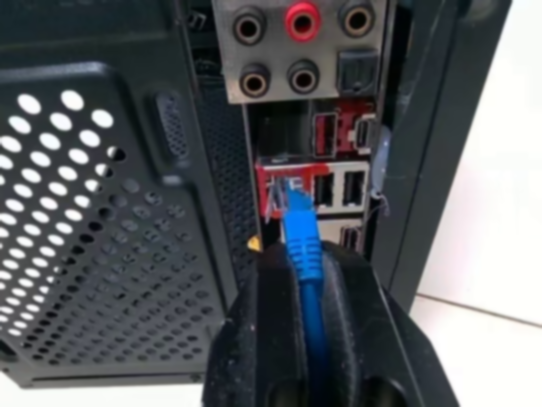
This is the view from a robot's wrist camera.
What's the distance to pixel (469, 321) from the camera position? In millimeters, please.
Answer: 219
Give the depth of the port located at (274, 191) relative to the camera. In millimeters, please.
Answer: 119
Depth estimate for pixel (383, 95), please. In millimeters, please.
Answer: 99
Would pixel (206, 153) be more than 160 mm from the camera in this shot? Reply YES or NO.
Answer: NO
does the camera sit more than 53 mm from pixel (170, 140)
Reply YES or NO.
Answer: YES
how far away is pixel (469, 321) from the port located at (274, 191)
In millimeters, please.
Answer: 161
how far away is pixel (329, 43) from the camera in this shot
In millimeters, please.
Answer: 92
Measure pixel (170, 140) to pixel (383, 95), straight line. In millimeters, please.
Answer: 55
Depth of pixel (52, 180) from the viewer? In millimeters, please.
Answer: 108
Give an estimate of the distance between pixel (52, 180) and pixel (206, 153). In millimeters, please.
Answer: 43
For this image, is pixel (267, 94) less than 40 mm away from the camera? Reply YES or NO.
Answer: NO
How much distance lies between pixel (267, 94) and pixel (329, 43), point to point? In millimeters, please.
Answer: 18
